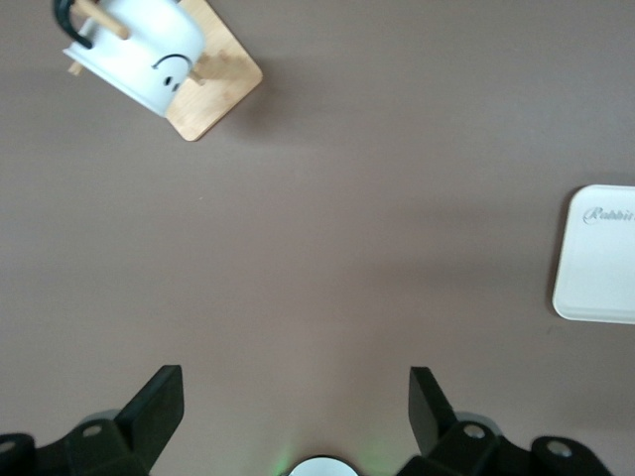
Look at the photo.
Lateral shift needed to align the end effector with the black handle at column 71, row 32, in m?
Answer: left 0.186 m
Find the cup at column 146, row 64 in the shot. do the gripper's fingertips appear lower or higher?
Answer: lower
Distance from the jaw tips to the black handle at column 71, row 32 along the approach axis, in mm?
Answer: approximately 155 mm
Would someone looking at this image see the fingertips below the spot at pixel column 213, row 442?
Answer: no
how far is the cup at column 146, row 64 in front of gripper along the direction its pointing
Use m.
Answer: approximately 0.182 m
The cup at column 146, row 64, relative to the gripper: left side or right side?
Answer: left
